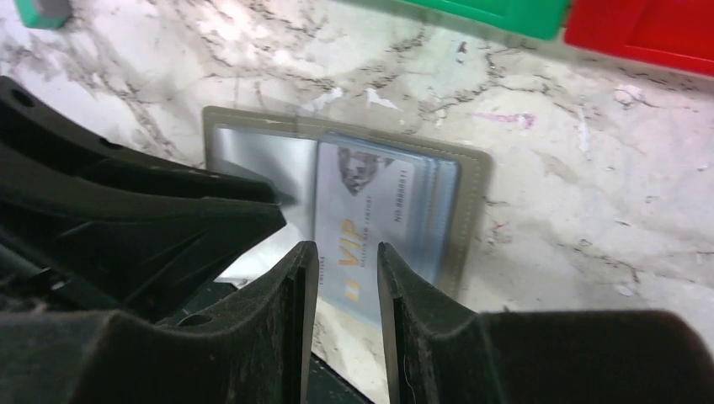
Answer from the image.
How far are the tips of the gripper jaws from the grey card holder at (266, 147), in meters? 0.092
